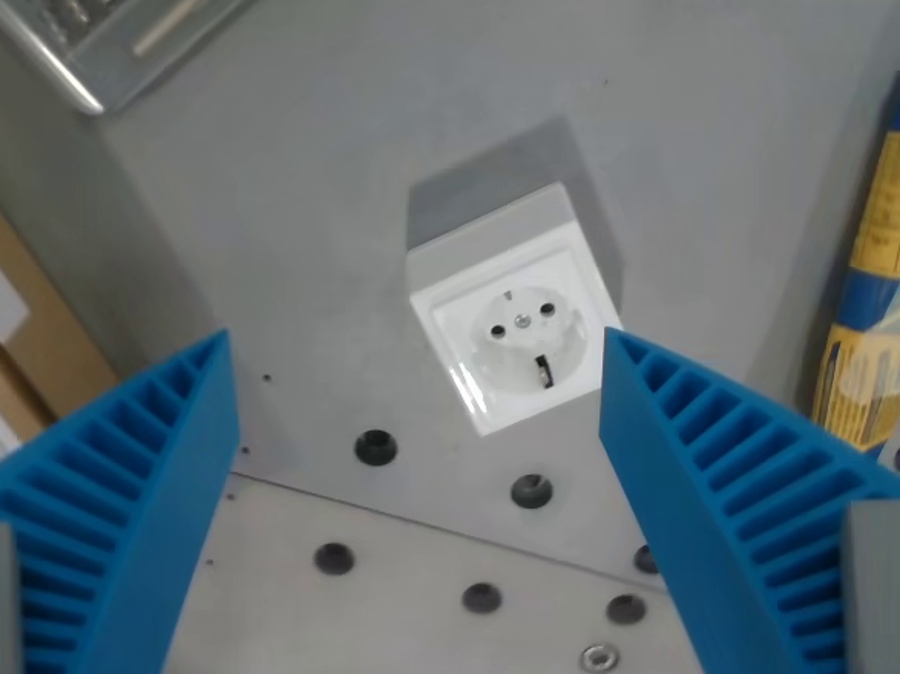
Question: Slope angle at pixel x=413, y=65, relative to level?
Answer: Around 0°

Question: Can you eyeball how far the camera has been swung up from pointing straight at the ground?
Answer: Around 24°

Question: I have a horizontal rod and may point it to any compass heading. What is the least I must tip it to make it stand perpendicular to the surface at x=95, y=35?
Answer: Around 86°

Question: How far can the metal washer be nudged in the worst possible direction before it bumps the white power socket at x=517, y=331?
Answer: Around 16 cm

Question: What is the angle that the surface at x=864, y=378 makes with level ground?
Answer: Around 19°

